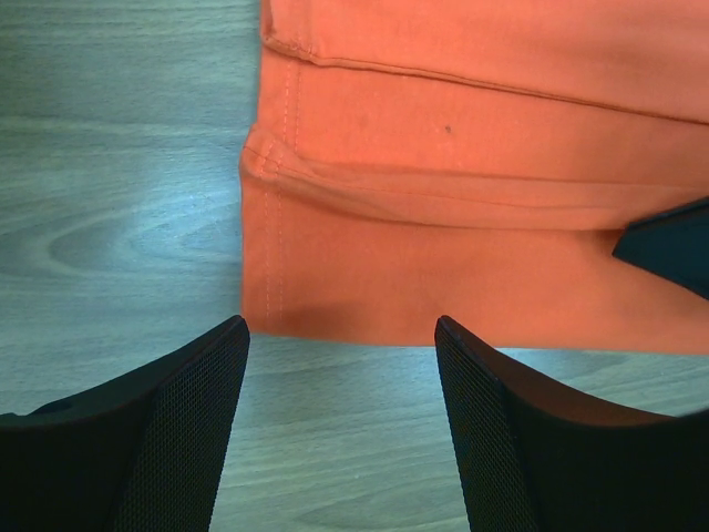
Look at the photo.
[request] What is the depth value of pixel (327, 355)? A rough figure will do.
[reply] 211 mm
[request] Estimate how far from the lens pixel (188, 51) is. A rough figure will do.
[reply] 187 mm
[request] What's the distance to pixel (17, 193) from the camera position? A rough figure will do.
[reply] 184 mm
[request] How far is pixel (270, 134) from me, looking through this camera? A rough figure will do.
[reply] 186 mm
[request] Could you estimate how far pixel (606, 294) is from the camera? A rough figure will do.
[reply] 221 mm
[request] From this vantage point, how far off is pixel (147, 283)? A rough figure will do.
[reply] 196 mm
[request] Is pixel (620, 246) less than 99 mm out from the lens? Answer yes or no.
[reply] no
